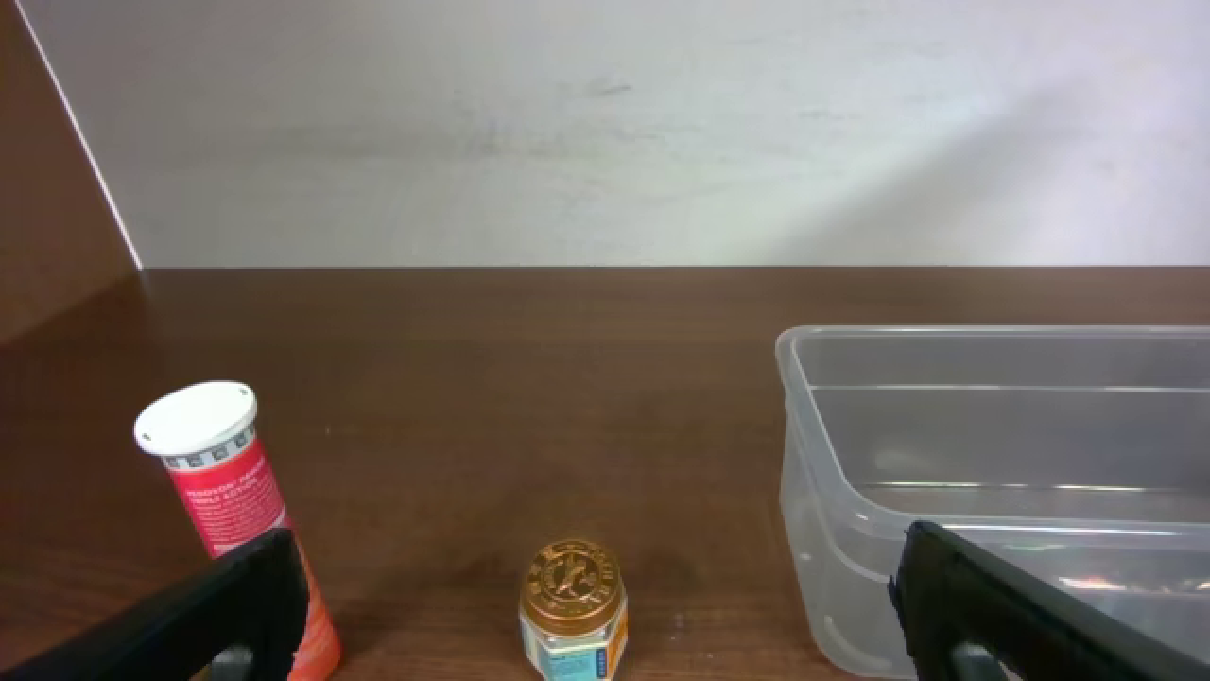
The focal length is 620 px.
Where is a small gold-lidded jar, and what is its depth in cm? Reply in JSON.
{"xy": [573, 593], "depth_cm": 23.7}
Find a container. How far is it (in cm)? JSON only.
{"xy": [1010, 434], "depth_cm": 31.5}
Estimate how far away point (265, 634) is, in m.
0.084
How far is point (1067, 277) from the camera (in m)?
0.588
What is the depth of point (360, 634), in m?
0.280
